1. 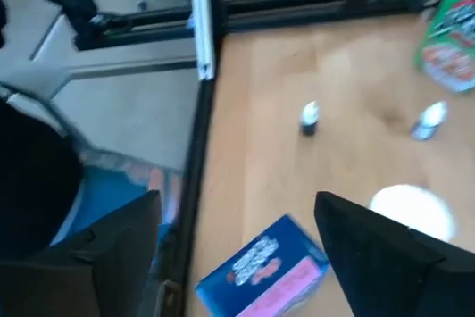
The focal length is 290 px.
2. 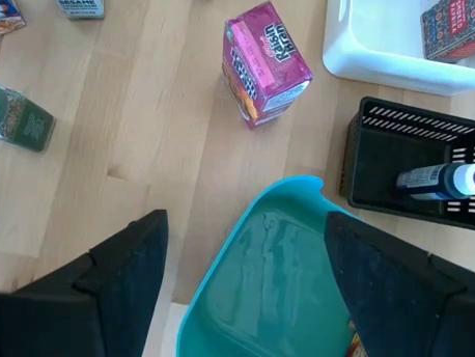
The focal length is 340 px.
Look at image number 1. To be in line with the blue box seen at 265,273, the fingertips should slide 19 millimeters to the right.
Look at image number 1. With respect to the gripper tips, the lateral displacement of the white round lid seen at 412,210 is 116 millimeters to the right.
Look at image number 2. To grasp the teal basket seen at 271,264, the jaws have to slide right.
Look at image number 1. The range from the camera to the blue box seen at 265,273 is 166 millimeters.
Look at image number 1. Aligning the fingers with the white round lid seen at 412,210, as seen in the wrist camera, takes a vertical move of 42 millimeters down.
